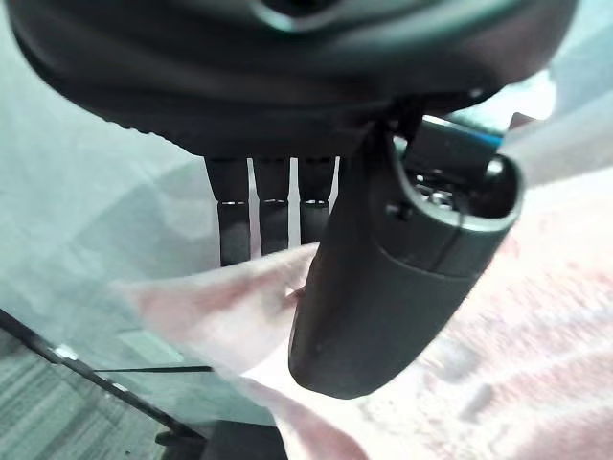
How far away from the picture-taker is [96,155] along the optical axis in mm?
252

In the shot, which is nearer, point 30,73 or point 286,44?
point 286,44

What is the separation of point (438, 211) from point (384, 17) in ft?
0.093

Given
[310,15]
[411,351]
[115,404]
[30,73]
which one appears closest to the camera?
[310,15]

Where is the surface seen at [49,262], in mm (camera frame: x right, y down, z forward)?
(-361, 31, 402)

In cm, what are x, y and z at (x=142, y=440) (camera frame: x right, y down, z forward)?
(-45.2, 55.1, 78.9)

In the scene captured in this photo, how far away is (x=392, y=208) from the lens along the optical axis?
0.168ft

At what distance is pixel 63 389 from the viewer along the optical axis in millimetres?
689

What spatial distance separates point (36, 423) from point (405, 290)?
3.080 ft

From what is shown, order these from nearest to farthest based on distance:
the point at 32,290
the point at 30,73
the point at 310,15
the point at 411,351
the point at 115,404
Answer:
the point at 310,15
the point at 411,351
the point at 30,73
the point at 32,290
the point at 115,404

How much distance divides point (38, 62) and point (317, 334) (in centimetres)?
7.9

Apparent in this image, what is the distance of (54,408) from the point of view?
0.664 meters

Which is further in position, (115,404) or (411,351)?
(115,404)

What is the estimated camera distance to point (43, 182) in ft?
0.964

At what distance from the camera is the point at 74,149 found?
25.5 centimetres

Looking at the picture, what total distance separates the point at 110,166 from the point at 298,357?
0.262 meters

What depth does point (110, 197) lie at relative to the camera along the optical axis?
0.919 ft

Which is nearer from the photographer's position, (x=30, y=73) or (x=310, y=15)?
(x=310, y=15)

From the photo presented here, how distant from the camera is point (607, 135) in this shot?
5.43 inches

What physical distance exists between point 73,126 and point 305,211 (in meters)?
0.231

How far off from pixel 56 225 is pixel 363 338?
410mm

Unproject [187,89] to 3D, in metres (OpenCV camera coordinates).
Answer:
(-0.019, -0.024, 0.046)

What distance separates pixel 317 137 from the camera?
0.202 ft
